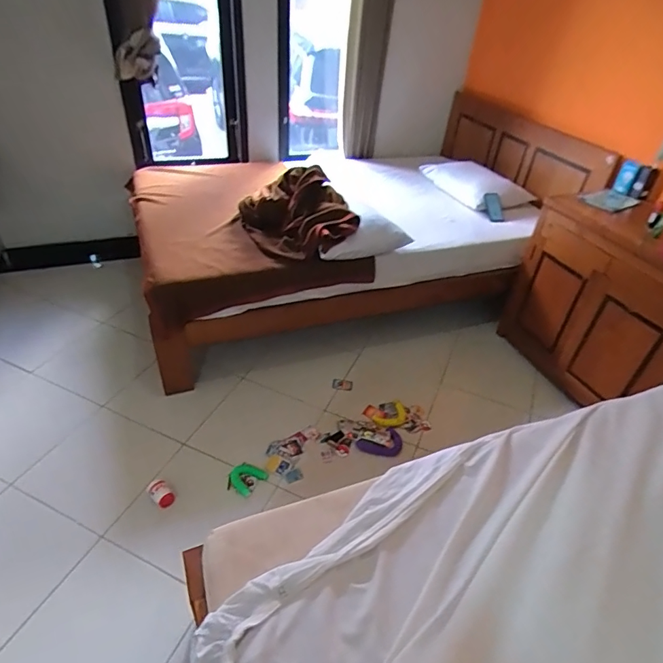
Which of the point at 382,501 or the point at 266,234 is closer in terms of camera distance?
the point at 382,501

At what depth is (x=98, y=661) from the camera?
1165mm

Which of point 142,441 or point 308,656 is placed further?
point 142,441

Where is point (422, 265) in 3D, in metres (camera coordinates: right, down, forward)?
(0.406, -0.294, 2.010)

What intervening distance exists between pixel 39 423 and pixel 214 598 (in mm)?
1157

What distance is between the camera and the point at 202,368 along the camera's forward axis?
1.886m

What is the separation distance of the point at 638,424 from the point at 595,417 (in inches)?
4.53

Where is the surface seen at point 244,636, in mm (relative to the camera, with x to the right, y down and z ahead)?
(-150, 526, 779)

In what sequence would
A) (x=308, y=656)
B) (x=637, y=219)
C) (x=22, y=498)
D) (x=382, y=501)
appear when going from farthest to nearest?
(x=637, y=219)
(x=22, y=498)
(x=382, y=501)
(x=308, y=656)

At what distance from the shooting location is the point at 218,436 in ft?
5.637

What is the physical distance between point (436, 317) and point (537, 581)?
1.512 m

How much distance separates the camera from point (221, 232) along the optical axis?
1.957 metres

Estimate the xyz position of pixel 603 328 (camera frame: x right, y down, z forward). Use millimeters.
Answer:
(1084, -12, 1803)

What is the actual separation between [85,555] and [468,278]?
1863mm

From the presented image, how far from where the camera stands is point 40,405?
1.719 meters

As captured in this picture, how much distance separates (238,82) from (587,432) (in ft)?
8.009

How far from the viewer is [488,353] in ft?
7.152

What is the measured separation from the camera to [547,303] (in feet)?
6.681

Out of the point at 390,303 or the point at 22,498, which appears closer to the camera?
the point at 22,498

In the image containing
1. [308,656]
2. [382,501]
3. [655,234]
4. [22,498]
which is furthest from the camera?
[655,234]

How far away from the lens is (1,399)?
1.747 m

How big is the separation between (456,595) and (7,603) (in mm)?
1226

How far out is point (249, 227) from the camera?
1959 millimetres
